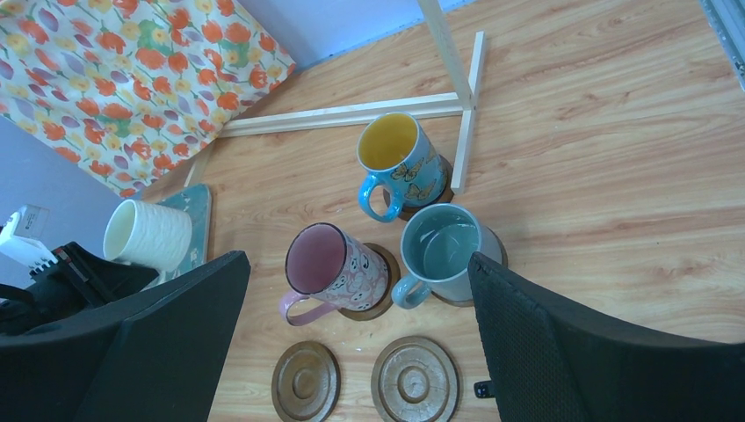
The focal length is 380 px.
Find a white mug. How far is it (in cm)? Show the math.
Pixel: (148, 229)
Edge pixels: (107, 226), (188, 244)
Size in pixels = √((188 − 107)² + (244 − 226)²) = 83 px
Real size ≈ 11.8 cm
Depth = focal length × real size / size in pixels = 380 × 11.8 / 83 = 54.0 cm
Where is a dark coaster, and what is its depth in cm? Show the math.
Pixel: (415, 375)
Edge pixels: (372, 378), (457, 378)
Size in pixels = 457 − 372 = 85 px
Real size ≈ 10.7 cm
Depth = focal length × real size / size in pixels = 380 × 10.7 / 85 = 47.8 cm
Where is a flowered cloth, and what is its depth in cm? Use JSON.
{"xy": [130, 74], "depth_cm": 64.1}
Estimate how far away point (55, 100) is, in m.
0.624
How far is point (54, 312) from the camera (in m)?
0.420
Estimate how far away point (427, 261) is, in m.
0.475
